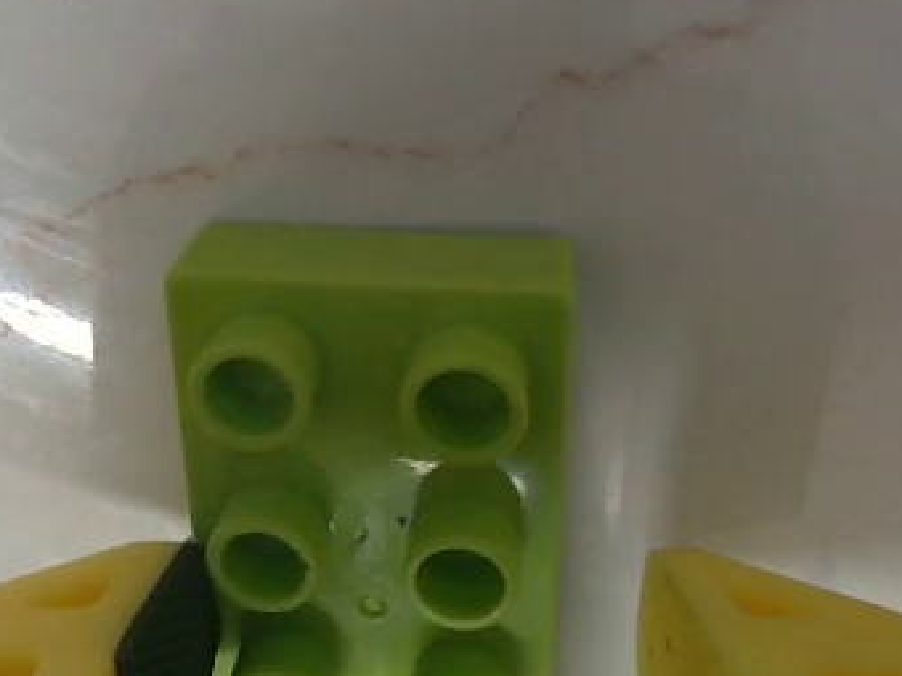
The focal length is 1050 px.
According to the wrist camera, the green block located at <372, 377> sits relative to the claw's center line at 0.024 m up.
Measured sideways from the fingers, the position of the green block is 0.004 m left.
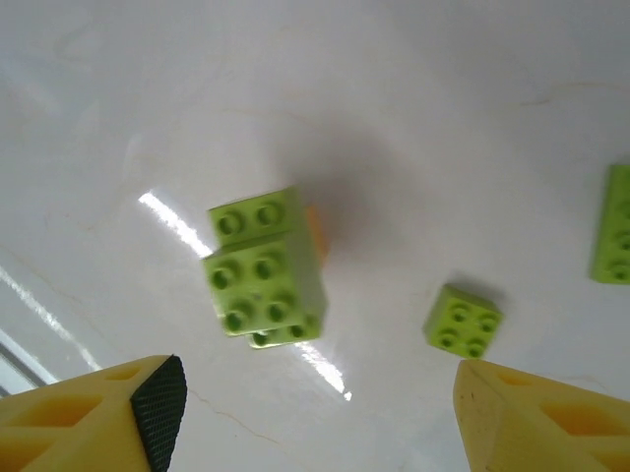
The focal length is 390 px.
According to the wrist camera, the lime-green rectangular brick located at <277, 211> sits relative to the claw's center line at 0.013 m up.
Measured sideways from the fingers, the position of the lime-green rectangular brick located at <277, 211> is 0.016 m left.
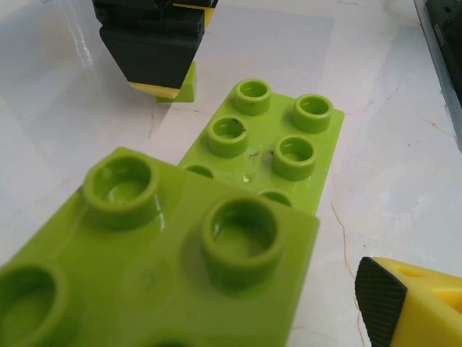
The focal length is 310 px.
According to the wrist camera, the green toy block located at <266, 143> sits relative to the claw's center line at 0.043 m up.
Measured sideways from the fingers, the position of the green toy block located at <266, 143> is 0.009 m right.
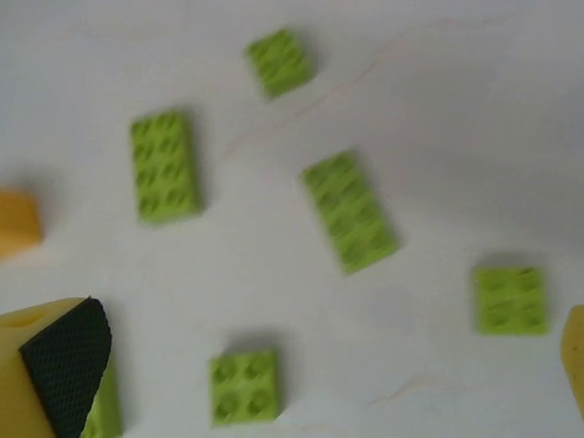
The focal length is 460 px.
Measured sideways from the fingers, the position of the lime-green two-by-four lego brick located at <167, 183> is 0.095 m left.
